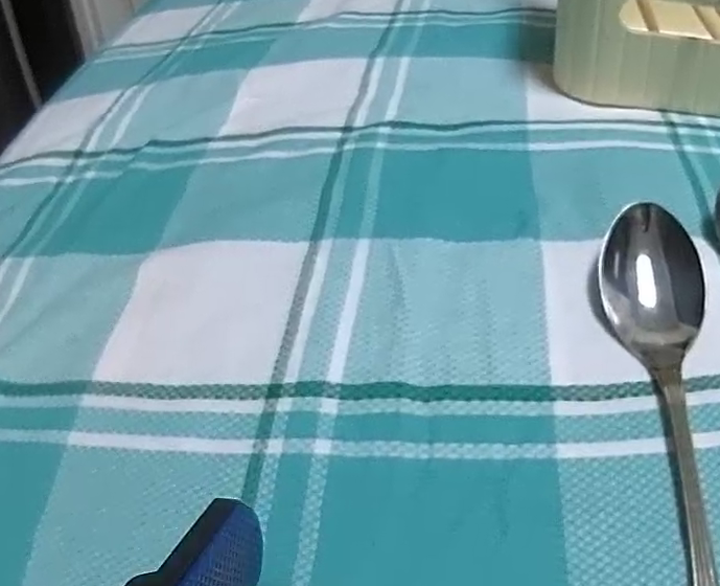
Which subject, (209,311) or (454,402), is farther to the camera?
(209,311)

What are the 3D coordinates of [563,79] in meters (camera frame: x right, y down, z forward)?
(0.111, -0.124, 0.341)

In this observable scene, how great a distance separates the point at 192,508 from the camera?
0.195 m

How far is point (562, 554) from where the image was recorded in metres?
0.165

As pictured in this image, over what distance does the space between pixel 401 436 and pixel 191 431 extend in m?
0.074

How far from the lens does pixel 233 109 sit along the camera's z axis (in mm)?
381

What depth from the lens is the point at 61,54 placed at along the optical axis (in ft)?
2.609

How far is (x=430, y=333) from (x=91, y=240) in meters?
0.185

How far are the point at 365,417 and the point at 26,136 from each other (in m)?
0.354

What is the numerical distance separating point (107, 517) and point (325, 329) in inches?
4.15

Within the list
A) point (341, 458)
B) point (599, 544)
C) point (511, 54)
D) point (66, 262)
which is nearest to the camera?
point (599, 544)

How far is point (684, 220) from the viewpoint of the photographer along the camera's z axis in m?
0.256

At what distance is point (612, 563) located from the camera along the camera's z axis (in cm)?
15.9

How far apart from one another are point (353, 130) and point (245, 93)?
0.096 m

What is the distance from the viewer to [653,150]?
0.297 meters

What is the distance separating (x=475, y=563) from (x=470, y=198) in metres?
0.168

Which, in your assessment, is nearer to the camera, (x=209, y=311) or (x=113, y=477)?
(x=113, y=477)

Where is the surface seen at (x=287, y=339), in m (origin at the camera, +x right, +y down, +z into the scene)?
(-0.027, 0.017, 0.240)

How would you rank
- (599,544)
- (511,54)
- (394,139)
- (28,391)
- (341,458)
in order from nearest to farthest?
(599,544) < (341,458) < (28,391) < (394,139) < (511,54)

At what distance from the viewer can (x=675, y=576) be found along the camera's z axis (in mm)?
152

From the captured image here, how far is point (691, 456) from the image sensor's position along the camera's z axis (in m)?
0.172

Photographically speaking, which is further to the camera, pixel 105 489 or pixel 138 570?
pixel 105 489

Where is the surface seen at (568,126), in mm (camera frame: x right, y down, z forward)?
(107, -89, 320)
